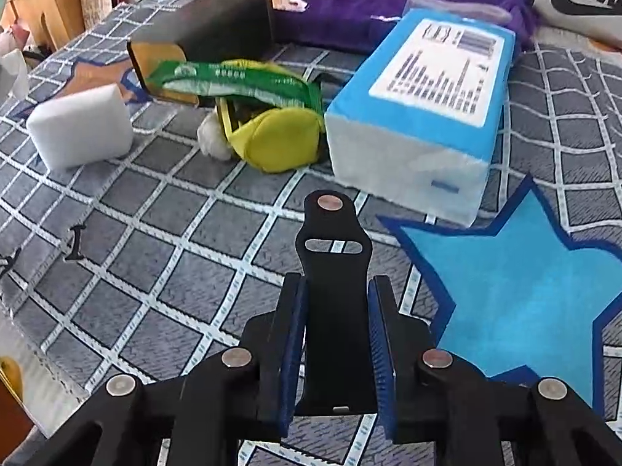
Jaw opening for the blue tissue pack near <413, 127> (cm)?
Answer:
The span of the blue tissue pack near <413, 127> from edge to edge is 8.6 centimeters.
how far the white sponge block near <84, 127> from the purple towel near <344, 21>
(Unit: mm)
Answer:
From the white sponge block near <84, 127> to the purple towel near <344, 21> it is 234 millimeters.
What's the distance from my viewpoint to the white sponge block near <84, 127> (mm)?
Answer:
Along the camera's viewing axis, the white sponge block near <84, 127> is 230 millimeters out.
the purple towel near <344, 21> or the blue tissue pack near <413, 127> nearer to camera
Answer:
Checking the purple towel near <344, 21> against the blue tissue pack near <413, 127>, the one with less depth is the blue tissue pack.
